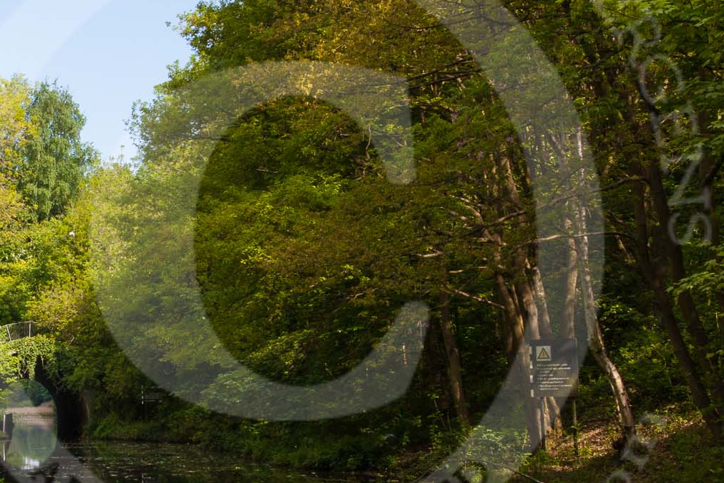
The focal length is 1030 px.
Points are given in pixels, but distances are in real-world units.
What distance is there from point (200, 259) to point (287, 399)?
4.13 m

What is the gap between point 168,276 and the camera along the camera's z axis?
28.7m

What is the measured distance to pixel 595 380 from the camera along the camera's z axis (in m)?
19.9

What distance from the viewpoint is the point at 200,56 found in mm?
26056

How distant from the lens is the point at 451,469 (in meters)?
18.8

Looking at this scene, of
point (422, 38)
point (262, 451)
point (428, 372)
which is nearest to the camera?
point (422, 38)

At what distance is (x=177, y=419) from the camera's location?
36599 mm

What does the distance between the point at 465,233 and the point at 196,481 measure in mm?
8914

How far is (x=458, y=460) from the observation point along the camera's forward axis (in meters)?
18.8

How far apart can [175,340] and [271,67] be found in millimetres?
12409

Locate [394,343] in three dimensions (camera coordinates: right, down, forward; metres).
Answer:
(0.65, 2.12, 21.51)

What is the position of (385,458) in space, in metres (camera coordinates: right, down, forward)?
(0.47, 4.54, 21.59)

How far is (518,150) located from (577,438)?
4924 millimetres

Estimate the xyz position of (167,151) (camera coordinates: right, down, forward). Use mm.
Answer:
(-5248, -2429, 27364)

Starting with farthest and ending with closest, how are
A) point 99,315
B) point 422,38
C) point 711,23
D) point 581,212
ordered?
point 99,315
point 581,212
point 422,38
point 711,23

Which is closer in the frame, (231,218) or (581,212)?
(581,212)

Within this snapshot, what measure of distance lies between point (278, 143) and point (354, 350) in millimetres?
5003

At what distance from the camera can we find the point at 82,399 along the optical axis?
47757 mm

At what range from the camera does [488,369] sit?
891 inches

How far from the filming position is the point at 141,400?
1592 inches

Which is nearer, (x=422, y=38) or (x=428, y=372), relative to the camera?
(x=422, y=38)

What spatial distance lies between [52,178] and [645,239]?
4726cm
